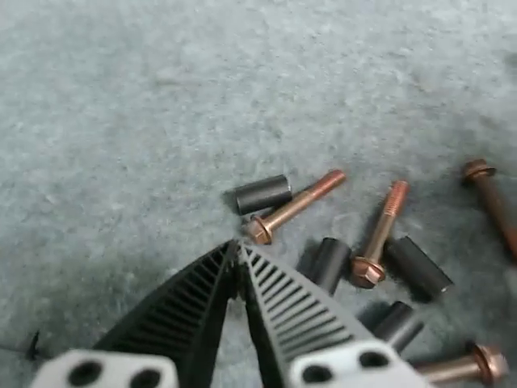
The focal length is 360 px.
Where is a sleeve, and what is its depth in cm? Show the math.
Location: (263, 195)
Endpoints: (235, 201), (290, 188)
Span in pixels = sqrt((290 - 235)**2 + (201 - 188)**2) = 57 px
True span ~ 3.4 cm
Depth = focal length * true span / span in pixels = 360 * 3.4 / 57 = 21.5 cm
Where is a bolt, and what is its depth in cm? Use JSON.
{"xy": [294, 206], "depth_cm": 21.6}
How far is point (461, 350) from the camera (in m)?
0.177
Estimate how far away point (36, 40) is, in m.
0.331
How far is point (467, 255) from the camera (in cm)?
20.2
